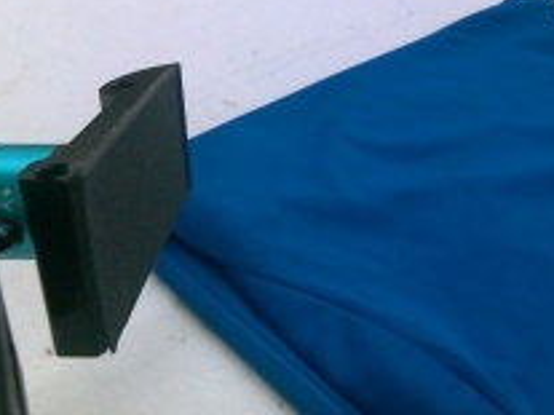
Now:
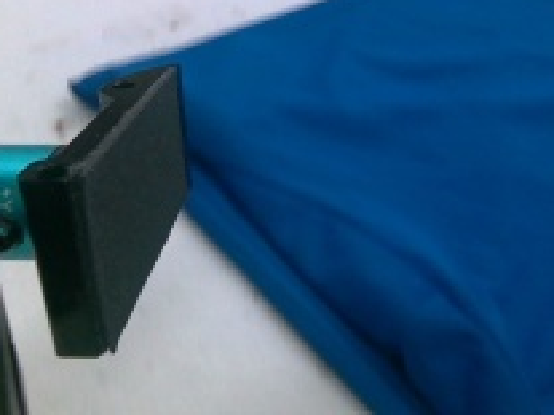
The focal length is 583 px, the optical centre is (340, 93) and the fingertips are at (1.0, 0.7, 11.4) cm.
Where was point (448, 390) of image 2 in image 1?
out of view
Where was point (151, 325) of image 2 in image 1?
out of view
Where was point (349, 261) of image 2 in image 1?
[371, 357]
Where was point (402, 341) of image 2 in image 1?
out of view
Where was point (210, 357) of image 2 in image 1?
out of view
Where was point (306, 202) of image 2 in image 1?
[321, 298]
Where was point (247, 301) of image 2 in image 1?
[270, 408]
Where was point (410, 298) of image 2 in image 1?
[438, 391]
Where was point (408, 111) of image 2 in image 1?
[406, 193]
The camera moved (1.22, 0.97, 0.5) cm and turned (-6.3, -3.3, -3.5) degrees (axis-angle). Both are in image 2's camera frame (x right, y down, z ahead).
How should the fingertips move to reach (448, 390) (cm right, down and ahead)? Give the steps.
In image 1: out of view, so can't triangulate
Depth ~ 14.3 cm
Right of the camera = (x - centre x) * depth / focal length = (448 - 340) * 14.3 / 583 = 2.6 cm
Down from the camera = (y - centre y) * depth / focal length = (390 - 93) * 14.3 / 583 = 7.3 cm
From the fingertips = (right, down, depth) - fingertips = (2.6, 7.3, 14.3) - (1.0, 0.7, 11.4) = (1.6, 6.6, 2.9) cm
Between the fingers? no
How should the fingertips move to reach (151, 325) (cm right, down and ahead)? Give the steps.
In image 1: out of view, so can't triangulate
Depth ~ 14.9 cm
Right of the camera = (x - centre x) * depth / focal length = (151 - 340) * 14.9 / 583 = -4.8 cm
Down from the camera = (y - centre y) * depth / focal length = (325 - 93) * 14.9 / 583 = 5.9 cm
From the fingertips = (right, down, depth) - fingertips = (-4.8, 5.9, 14.9) - (1.0, 0.7, 11.4) = (-5.8, 5.2, 3.5) cm
Between the fingers? no
